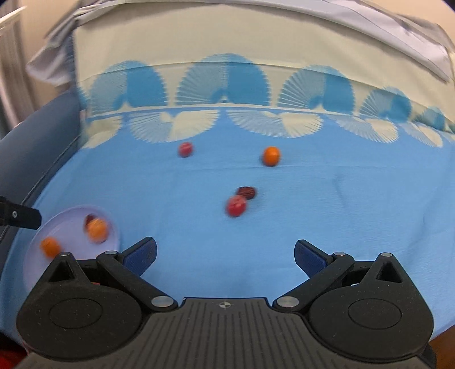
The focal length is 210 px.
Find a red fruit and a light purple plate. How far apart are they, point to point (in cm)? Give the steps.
Red fruit: at (236, 206), depth ≈ 31.6 cm
Light purple plate: at (65, 227), depth ≈ 29.6 cm
Gap across the image ≈ 30.4 cm
Depth gap = 31.6 − 29.6 = 2.0 cm
Straight-line distance = √(gap across the image² + depth gap²) = √(30.4² + 2.0²) = 30.5 cm
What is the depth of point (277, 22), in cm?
44.2
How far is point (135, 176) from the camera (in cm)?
40.8
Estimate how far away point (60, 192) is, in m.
0.375
